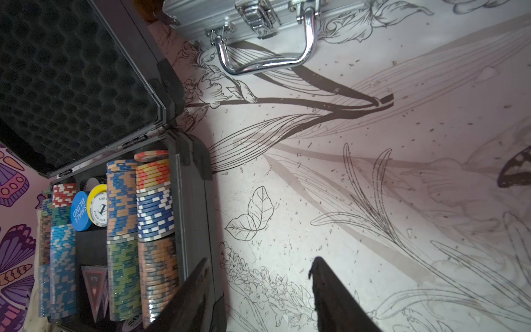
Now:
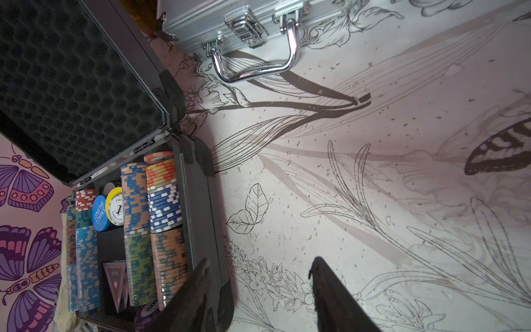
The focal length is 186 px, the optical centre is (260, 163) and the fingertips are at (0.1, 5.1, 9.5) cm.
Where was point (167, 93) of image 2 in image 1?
[165, 85]
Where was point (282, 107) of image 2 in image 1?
[293, 104]
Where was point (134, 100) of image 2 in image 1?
[126, 89]
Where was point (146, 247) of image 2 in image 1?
[131, 255]
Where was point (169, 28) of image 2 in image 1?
[170, 9]
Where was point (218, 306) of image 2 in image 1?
[213, 321]
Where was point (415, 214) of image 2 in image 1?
[440, 227]
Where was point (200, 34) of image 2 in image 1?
[205, 18]
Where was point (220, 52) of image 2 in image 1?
[226, 41]
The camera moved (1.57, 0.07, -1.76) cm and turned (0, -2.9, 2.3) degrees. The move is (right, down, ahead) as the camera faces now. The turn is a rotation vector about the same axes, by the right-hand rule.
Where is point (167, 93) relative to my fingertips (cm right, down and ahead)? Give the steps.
Same point in image 1: (165, 85)
Lens distortion: small
Corrected for the turn = (165, 85) rotated by (0, 2.9, -2.3) degrees = (174, 90)
Disparity in x = 174 - 167 = 7 px, too small to triangulate
Estimated depth ≈ 20.2 cm
Right of the camera ≈ -10.1 cm
Down from the camera ≈ -7.1 cm
Offset = (right, down, depth) - fingertips = (-10.1, -7.1, 20.2) - (0.1, 5.1, 9.5) = (-10.2, -12.2, 10.7) cm
Would closing now pinch that exact spot? no
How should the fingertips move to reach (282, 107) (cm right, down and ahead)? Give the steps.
Same point in image 1: (293, 104)
Lens distortion: small
Corrected for the turn = (293, 104) rotated by (0, 2.9, -2.3) degrees = (300, 102)
Disparity in x = 300 - 282 = 18 px
Pixels from centre = 300 - 260 = 40 px
Depth = (focal length × move right - pixels from centre × move ahead) / disparity = (186 × 1.57 - 40 × (-1.76)) / 18 = (292.02 - (-70.4)) / 18 = 362.42 / 18 = 20.1 cm
Right of the camera ≈ 2.4 cm
Down from the camera ≈ -5.6 cm
Offset = (right, down, depth) - fingertips = (2.4, -5.6, 20.1) - (0.1, 5.1, 9.5) = (2.3, -10.7, 10.6) cm
Would closing now pinch that exact spot? no
